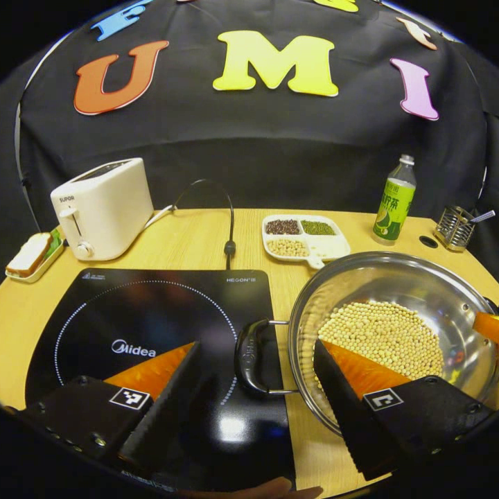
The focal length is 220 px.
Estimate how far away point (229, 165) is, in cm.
54.1
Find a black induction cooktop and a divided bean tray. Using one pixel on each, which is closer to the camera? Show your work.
Black induction cooktop: at (150, 311), depth ~ 20.5 cm
Divided bean tray: at (304, 235), depth ~ 39.0 cm
Depths: 20.5 < 39.0
Answer: black induction cooktop
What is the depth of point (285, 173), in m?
0.556
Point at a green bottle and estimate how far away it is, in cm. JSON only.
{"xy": [395, 200], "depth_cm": 35.2}
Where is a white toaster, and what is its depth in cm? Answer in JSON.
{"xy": [101, 208], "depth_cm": 28.0}
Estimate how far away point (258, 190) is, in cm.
58.8
